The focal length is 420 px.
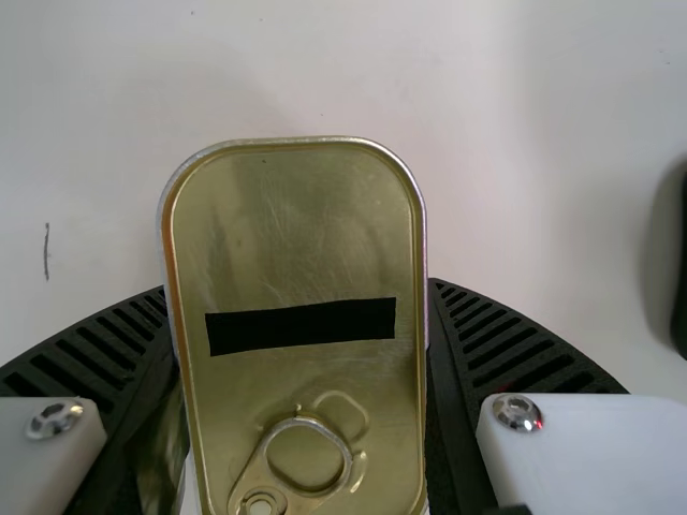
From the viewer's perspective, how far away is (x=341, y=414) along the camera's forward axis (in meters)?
0.100

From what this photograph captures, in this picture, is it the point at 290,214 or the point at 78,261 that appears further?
the point at 78,261

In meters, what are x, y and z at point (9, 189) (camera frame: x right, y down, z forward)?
(-0.131, -0.024, 0.163)

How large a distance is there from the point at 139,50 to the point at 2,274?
0.344 ft

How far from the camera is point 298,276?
94 millimetres

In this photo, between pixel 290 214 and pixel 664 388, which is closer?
pixel 290 214

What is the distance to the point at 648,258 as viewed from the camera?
6.67 inches

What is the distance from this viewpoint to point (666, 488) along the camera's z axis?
55mm

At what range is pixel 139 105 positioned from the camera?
0.160m

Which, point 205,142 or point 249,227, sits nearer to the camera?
point 249,227

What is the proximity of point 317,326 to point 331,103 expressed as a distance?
0.098 meters

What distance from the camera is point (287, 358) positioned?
97 mm

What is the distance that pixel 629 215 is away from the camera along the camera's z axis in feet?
0.548

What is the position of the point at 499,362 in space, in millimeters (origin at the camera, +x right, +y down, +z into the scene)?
(32, 23, 85)

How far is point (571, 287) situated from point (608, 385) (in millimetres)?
106

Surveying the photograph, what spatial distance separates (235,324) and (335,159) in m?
0.043

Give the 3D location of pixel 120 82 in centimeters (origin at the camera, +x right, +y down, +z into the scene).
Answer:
(-8.5, -6.4, 15.8)

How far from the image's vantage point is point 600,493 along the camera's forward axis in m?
0.055

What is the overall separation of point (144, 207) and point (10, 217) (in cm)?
5.4

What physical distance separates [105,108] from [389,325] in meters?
0.139

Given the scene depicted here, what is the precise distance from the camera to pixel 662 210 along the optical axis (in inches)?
6.57
